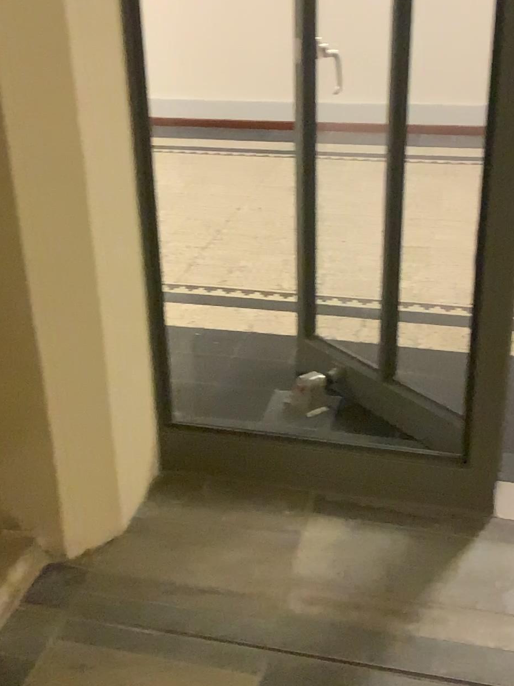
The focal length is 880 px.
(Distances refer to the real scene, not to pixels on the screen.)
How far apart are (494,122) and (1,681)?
1533mm

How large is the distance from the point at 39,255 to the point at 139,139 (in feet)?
1.27

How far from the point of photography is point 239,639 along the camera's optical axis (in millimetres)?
1921

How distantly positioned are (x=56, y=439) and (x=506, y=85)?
1253 mm

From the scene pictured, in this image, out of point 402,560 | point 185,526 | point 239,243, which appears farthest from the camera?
point 239,243

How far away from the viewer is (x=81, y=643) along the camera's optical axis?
1926 millimetres

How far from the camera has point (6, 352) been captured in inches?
76.9

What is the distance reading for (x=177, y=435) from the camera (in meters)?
2.52

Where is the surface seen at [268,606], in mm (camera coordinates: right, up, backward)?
(26, -578, -2006)

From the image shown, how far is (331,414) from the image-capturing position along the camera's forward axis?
2632 mm

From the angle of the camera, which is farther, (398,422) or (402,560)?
(398,422)

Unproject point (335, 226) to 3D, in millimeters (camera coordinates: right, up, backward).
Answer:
(292, 431, -3265)

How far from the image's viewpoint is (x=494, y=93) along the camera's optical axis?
1.83m

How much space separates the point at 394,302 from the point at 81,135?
1.08m

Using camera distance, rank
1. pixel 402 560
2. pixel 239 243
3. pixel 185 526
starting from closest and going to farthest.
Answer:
pixel 402 560
pixel 185 526
pixel 239 243

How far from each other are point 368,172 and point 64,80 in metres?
1.69

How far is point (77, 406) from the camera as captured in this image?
2020 millimetres

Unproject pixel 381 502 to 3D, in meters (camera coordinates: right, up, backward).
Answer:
(0.32, -0.41, -2.31)

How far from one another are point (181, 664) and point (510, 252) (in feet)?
3.66

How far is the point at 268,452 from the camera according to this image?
7.87 ft

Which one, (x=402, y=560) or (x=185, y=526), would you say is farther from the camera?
(x=185, y=526)

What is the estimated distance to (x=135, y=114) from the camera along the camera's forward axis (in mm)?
1992
